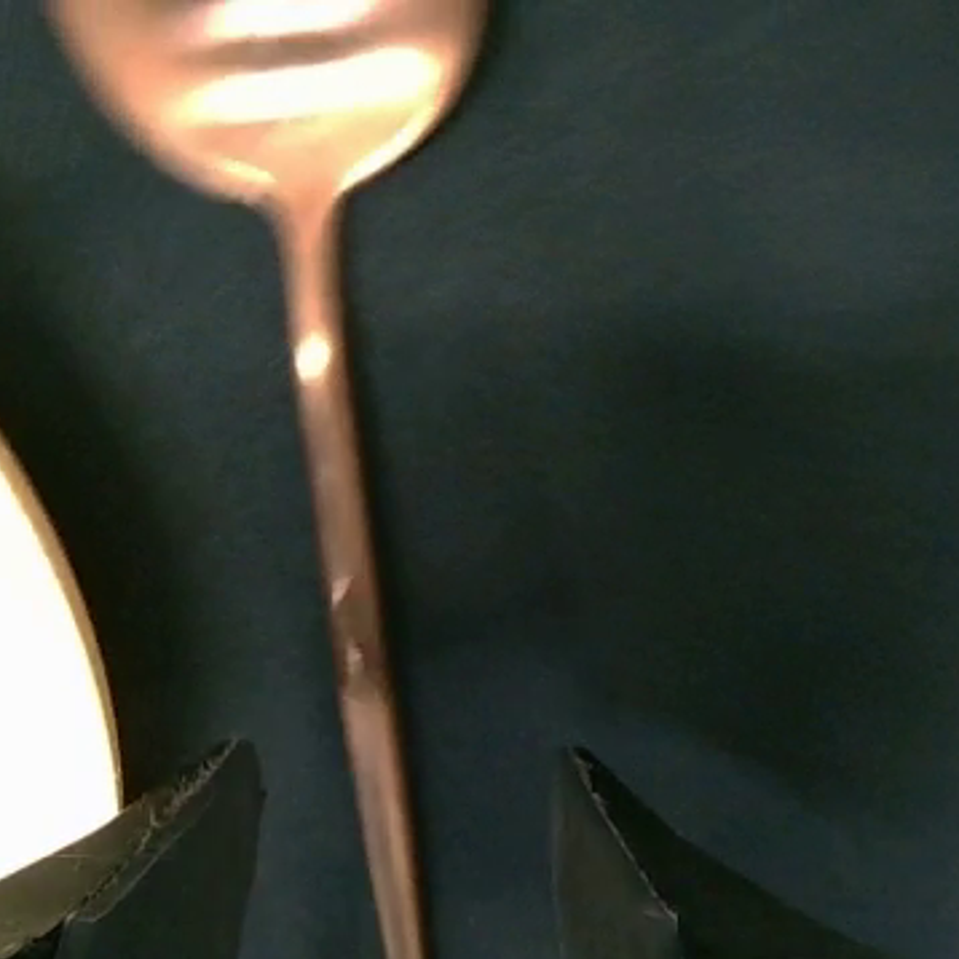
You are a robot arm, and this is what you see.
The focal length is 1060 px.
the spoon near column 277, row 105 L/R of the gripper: left
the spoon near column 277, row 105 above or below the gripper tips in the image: above
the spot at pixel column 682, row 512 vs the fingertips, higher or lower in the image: higher
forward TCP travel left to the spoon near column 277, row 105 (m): 0.04
